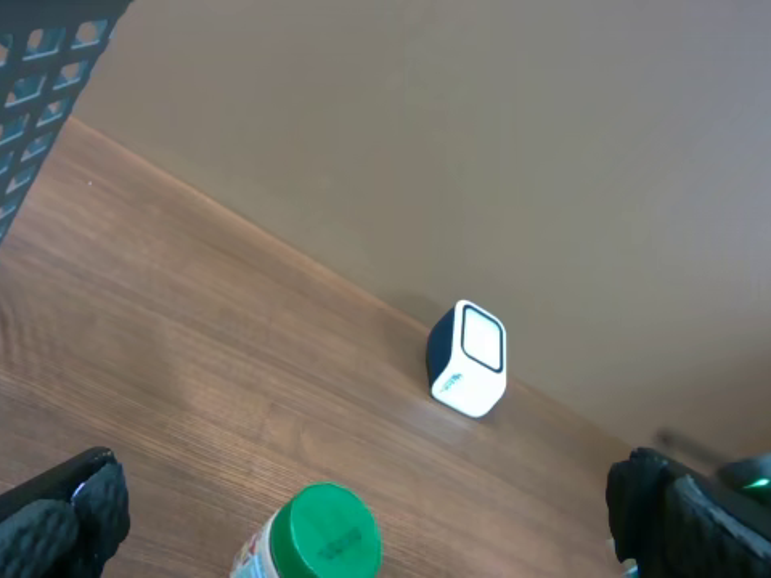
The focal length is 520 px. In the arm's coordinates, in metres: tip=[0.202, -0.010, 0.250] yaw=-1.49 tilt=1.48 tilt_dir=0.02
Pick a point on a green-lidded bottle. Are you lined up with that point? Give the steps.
Green-lidded bottle: pixel (297, 535)
Where the gripper would land if lowered straight down: below the picture
Error right in the picture: about 0.041 m
Error up in the picture: about 0.061 m
Picture right, in the arm's axes = (cos(yaw), sin(yaw)) = (cos(-1.49), sin(-1.49)) = (0.081, -0.997)
Picture up, in the arm's axes = (-sin(yaw), cos(yaw)) = (0.997, 0.081)
Move = error right * picture right + error up * picture up = 0.041 * (0.081, -0.997) + 0.061 * (0.997, 0.081) = (0.064, -0.036) m
Goal = tip + move = (0.202, -0.010) + (0.064, -0.036) = (0.266, -0.046) m
Distance to move = sqrt(0.064^2 + (-0.036)^2) = 0.073 m
Lined up (within 0.02 m)? 0.073 >= 0.02, so no
